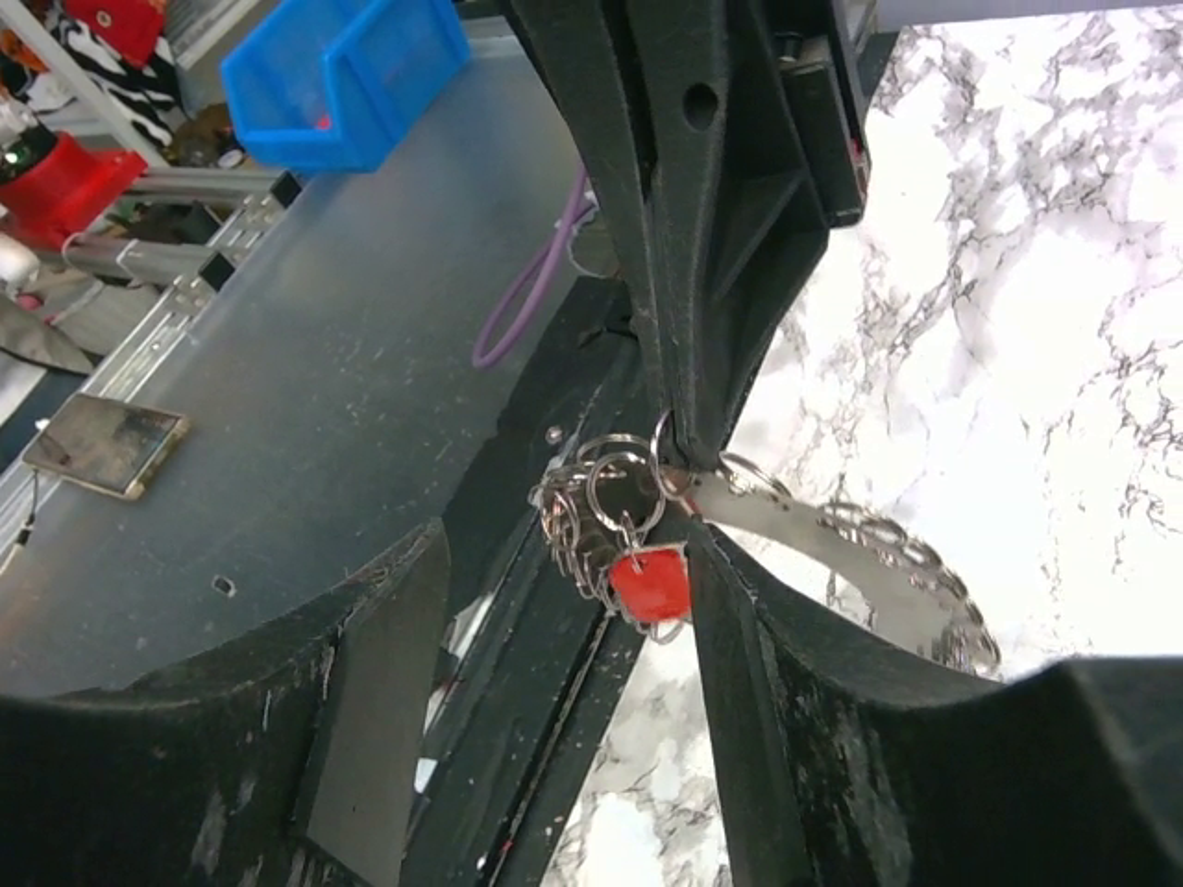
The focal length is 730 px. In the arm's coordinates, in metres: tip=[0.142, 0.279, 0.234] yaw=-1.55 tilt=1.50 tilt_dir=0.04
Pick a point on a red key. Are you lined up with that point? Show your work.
Red key: at (647, 584)
Spot straight below the gripper: (729, 769)
Offset right in the picture ≈ 0.004 m
Offset up in the picture ≈ 0.016 m
Picture right, in the arm's axes = (cos(yaw), sin(yaw)) = (cos(-1.55), sin(-1.55)) = (0.021, -1.000)
Picture up, in the arm's axes = (-sin(yaw), cos(yaw)) = (1.000, 0.021)
Move = offset right · picture right + offset up · picture up = 0.004 · (0.021, -1.000) + 0.016 · (1.000, 0.021) = (0.016, -0.004) m
New position = tip + move = (0.142, 0.279) + (0.016, -0.004) = (0.158, 0.275) m
Distance to move = √(0.016² + (-0.004)²) = 0.016 m
Lined up (within 0.02 m)? 0.016 < 0.02, so yes
